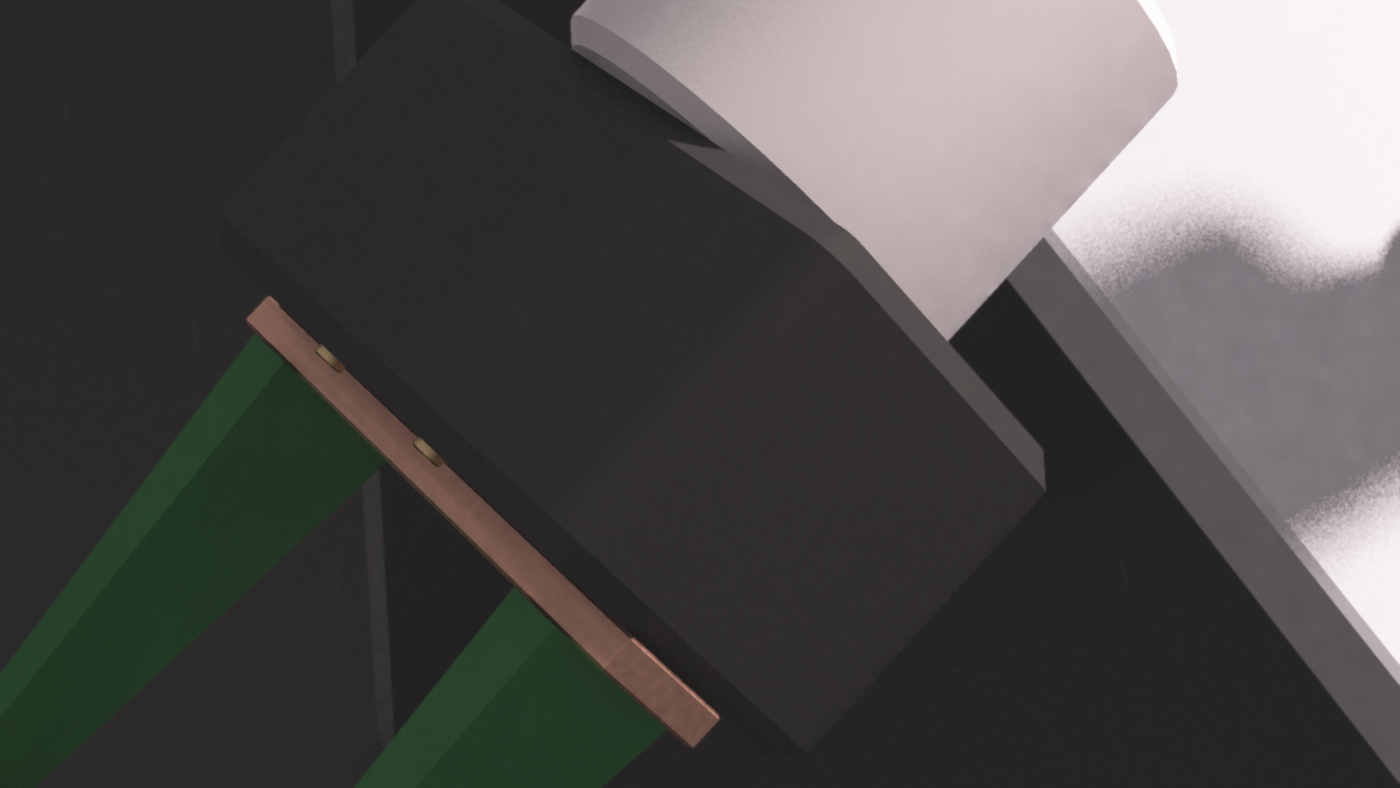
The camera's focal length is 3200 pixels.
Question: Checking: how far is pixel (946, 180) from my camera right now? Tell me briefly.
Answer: The camera is separated from pixel (946, 180) by 439 mm.

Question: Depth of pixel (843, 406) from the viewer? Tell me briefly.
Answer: Pixel (843, 406) lies at roughly 412 mm from the camera.

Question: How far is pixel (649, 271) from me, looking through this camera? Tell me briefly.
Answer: The estimated depth of pixel (649, 271) from the camera is 420 mm.

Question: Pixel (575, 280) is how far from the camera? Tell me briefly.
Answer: Relative to the camera, pixel (575, 280) sits at a depth of 428 mm.

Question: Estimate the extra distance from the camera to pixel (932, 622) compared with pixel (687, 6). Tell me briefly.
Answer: The front-to-back separation from pixel (687, 6) back to pixel (932, 622) is 1188 mm.

